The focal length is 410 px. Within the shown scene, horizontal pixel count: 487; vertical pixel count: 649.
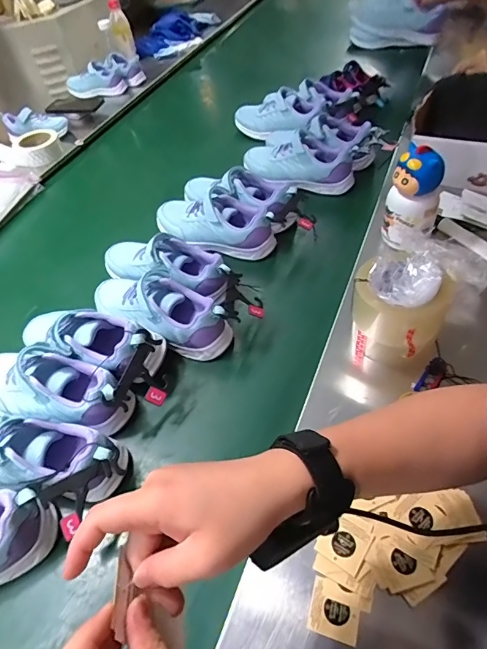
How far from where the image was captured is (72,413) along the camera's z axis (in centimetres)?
52.4

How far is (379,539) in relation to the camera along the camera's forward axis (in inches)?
16.08

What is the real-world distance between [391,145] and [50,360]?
0.673m

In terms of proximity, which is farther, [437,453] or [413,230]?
[413,230]

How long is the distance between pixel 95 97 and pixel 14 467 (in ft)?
3.646

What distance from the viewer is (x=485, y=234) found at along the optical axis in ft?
2.151

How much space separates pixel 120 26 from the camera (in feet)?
4.048

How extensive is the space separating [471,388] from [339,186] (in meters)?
0.576

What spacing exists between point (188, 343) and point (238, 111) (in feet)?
2.216

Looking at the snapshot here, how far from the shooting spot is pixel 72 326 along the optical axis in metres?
0.585

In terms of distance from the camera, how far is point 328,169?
795mm

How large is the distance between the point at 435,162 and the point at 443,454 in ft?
1.389

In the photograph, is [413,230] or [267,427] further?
[413,230]

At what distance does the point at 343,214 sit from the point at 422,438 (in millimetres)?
579

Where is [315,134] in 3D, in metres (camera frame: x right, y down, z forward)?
(0.144, -0.379, 0.826)

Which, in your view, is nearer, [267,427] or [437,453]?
[437,453]

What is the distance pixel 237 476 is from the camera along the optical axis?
9.75 inches

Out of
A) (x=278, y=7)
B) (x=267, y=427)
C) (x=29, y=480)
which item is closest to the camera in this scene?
(x=29, y=480)

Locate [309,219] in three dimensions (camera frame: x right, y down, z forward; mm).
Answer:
(110, -176, 692)

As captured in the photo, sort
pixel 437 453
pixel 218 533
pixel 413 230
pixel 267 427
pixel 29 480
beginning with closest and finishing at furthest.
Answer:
pixel 218 533 → pixel 437 453 → pixel 29 480 → pixel 267 427 → pixel 413 230

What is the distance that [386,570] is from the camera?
39.1cm

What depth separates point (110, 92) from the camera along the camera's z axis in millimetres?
1172

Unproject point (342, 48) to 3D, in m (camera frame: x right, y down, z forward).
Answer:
(0.304, -0.848, 1.269)
